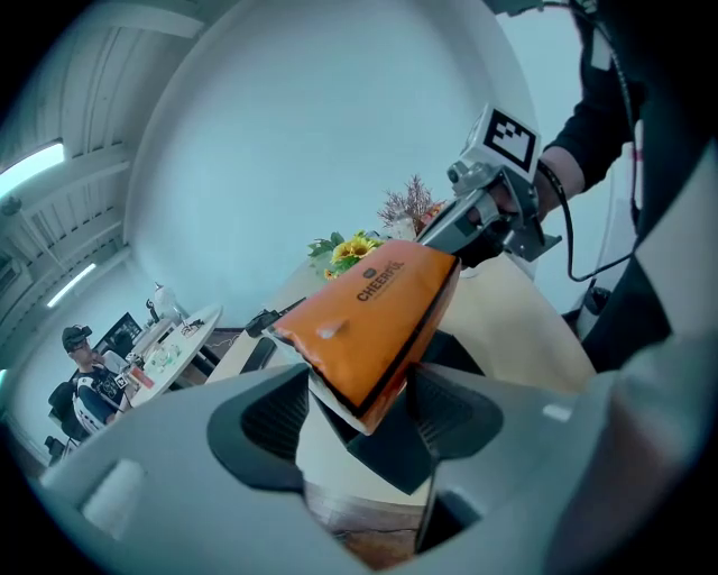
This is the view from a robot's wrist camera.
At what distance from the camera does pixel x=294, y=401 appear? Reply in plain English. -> The camera is 0.070 meters from pixel x=294, y=401.
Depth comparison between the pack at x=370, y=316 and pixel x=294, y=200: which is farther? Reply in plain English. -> I think pixel x=294, y=200.
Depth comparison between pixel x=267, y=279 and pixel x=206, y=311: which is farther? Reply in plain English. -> Looks like pixel x=267, y=279.
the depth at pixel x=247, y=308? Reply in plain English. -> Its depth is about 1.794 meters.
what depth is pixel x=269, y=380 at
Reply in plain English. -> Somewhere near 0.063 meters.
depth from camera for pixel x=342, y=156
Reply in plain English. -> That's 0.815 meters.
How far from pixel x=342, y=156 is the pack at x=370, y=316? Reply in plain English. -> approx 1.036 meters
